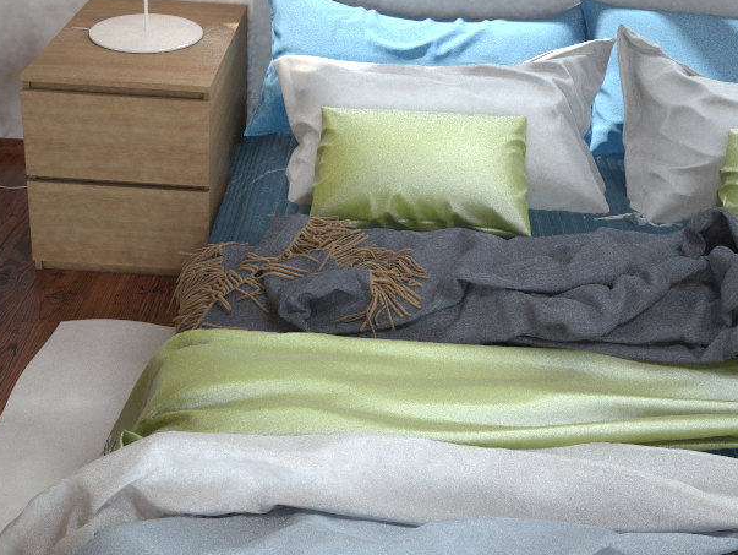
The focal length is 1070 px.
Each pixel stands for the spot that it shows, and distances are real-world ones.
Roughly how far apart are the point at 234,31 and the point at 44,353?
0.92 metres

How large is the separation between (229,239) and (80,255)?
492 millimetres

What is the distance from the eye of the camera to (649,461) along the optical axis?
1643mm

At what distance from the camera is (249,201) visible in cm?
243

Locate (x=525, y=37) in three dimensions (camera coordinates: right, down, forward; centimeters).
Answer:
(40, -61, 268)

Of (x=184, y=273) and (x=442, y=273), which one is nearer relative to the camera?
(x=442, y=273)

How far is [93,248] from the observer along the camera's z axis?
260cm

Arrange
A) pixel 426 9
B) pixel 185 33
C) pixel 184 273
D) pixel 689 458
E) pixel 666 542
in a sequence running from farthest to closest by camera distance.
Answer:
1. pixel 426 9
2. pixel 185 33
3. pixel 184 273
4. pixel 689 458
5. pixel 666 542

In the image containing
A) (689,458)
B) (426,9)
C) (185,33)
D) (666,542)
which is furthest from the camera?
(426,9)

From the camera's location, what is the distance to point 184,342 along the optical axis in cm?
183

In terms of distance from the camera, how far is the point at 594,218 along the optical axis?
2.39m

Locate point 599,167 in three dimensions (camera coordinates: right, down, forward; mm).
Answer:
(569, -270, 2620)

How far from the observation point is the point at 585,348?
72.6 inches

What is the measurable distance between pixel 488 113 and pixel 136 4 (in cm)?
107

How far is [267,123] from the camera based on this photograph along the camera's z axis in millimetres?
2661

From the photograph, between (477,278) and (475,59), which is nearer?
(477,278)

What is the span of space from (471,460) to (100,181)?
1306mm

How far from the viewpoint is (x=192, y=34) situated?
263cm

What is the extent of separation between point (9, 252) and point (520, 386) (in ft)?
4.97

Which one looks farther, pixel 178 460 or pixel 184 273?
pixel 184 273

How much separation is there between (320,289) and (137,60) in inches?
35.3

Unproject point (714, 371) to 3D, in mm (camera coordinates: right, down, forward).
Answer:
(572, 153, 1811)

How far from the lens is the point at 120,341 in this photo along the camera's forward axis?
2.40 meters
